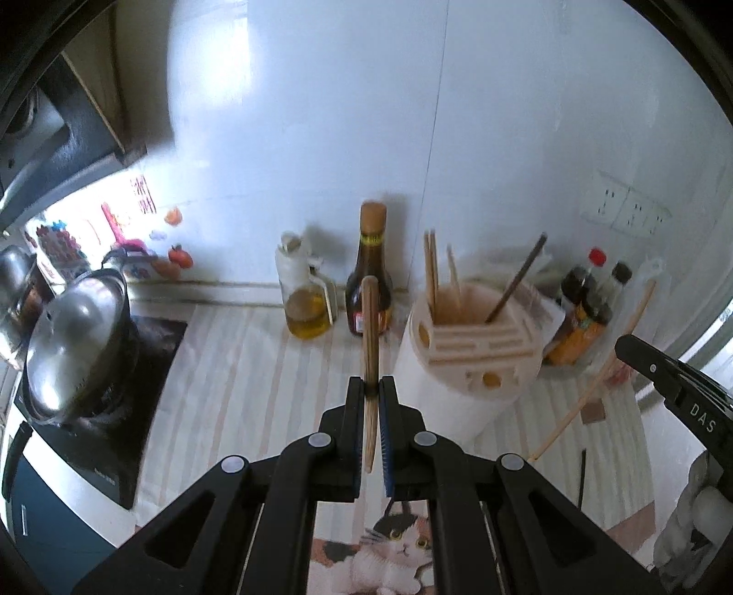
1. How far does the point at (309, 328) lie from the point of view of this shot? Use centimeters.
46.0
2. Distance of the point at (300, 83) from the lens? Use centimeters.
23.5
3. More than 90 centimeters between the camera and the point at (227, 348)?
no
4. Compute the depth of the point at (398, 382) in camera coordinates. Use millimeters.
303
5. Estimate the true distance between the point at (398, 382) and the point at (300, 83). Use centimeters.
36.4
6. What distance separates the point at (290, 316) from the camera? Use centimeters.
44.4
